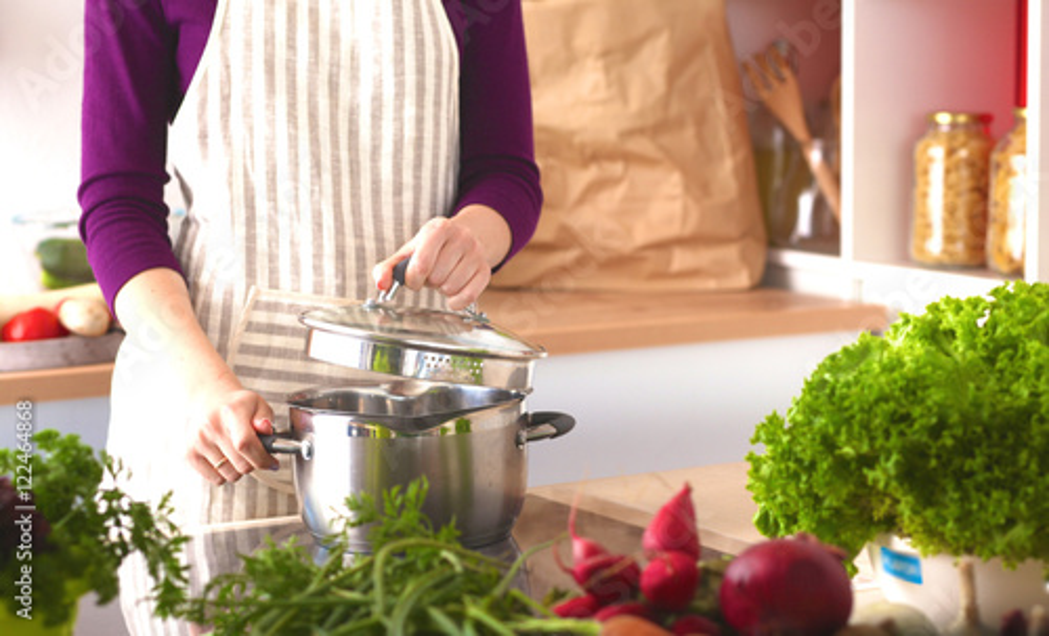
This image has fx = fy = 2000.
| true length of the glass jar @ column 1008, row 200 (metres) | 0.23 |
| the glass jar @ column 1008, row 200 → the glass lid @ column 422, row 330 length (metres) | 1.34 |
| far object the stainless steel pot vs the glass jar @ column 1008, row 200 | glass jar |
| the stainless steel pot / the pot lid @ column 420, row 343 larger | stainless steel pot |
